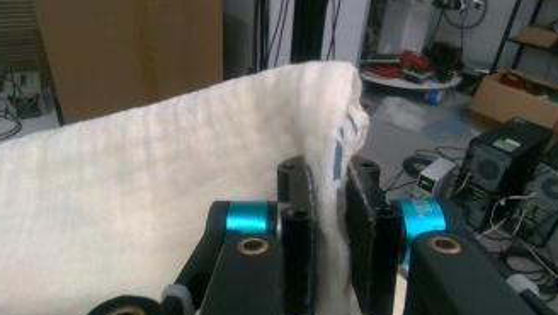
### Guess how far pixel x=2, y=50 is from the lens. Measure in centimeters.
~244.9 centimeters

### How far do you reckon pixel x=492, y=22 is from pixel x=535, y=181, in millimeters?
~2017 millimeters

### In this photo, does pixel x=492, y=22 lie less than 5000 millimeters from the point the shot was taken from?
Yes

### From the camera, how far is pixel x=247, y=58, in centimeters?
~218.4 centimeters

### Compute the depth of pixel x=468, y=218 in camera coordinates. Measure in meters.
~1.477 meters

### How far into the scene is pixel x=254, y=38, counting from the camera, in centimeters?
~193.0 centimeters

